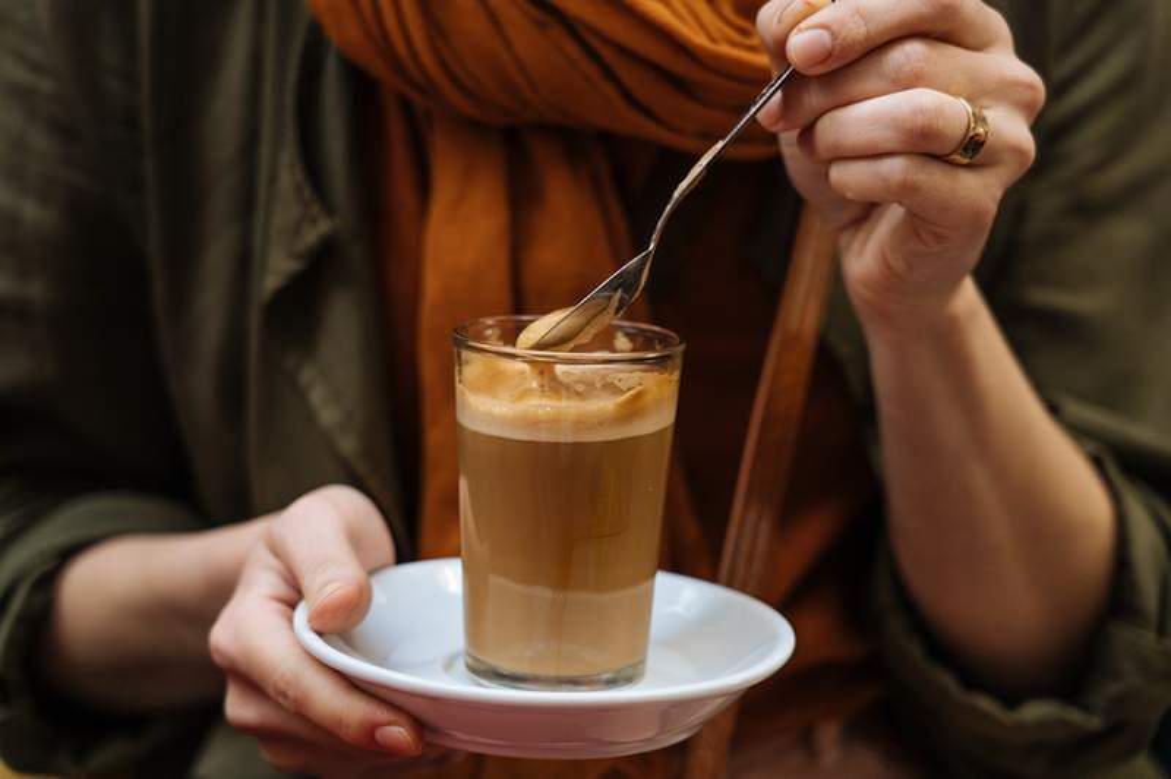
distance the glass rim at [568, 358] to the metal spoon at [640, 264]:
0.048 m
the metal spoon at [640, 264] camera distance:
0.562 m
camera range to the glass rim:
0.530 m
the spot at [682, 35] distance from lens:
0.652 m
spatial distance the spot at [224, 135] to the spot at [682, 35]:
0.206 m
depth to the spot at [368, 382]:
0.718 m
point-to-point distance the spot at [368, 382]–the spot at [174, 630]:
0.125 m
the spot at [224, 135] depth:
0.748 m
